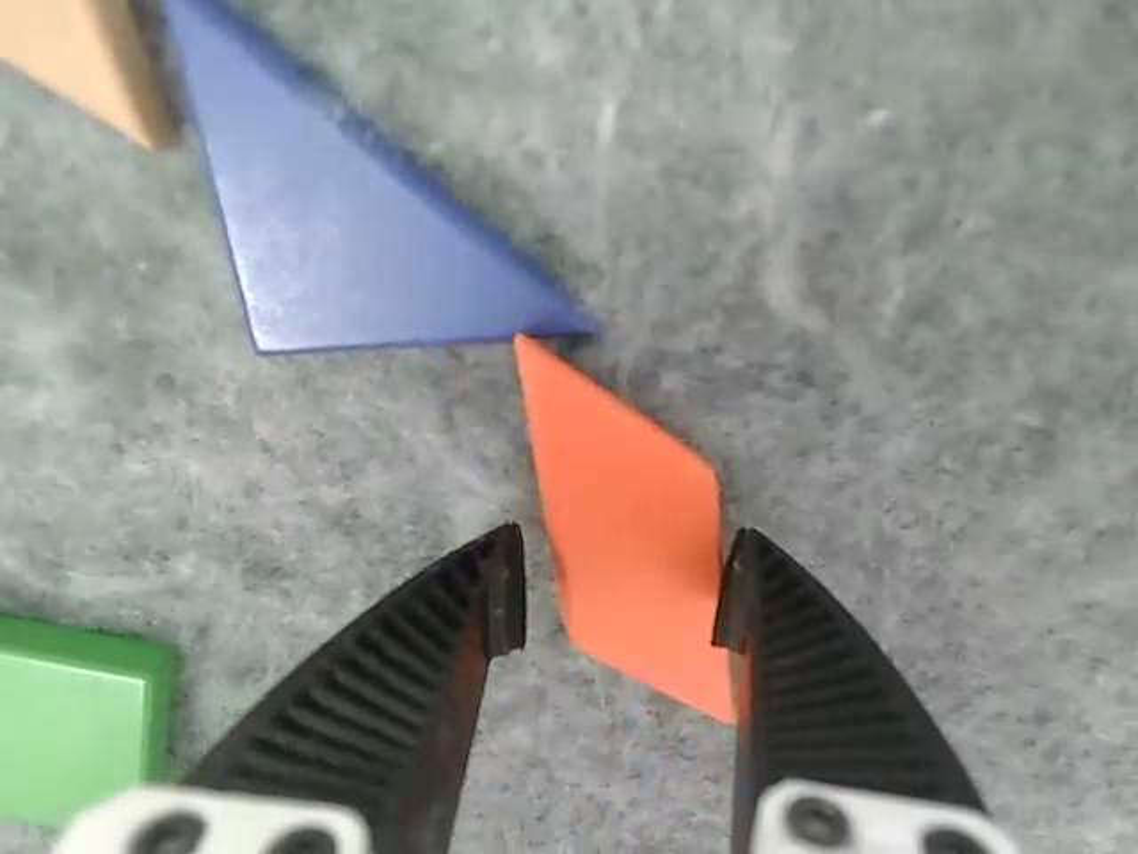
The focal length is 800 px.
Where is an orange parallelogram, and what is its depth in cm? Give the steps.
Position in the image: (626, 506)
Opposite edges: (551, 542), (721, 512)
Size in pixels = √((721 − 551)² + (542 − 512)²) = 173 px
Real size ≈ 2.6 cm
Depth = focal length × real size / size in pixels = 800 × 2.6 / 173 = 12.0 cm
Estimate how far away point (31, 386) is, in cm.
12.1
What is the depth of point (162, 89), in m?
0.105
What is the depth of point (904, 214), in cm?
11.2
